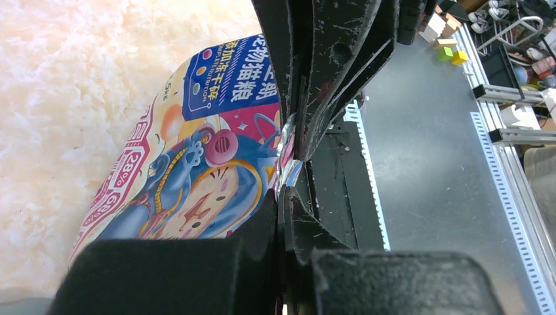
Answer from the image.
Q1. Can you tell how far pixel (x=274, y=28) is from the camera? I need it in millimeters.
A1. 109 millimeters

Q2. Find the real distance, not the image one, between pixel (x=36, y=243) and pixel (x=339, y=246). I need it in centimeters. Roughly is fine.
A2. 39 centimeters

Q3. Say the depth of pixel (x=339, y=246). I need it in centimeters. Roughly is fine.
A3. 8 centimeters

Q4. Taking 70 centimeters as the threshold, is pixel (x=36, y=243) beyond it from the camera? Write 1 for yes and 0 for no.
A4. 0

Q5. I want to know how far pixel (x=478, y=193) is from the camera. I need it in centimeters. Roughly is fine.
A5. 61 centimeters

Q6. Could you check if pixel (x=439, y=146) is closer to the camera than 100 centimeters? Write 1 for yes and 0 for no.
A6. 1

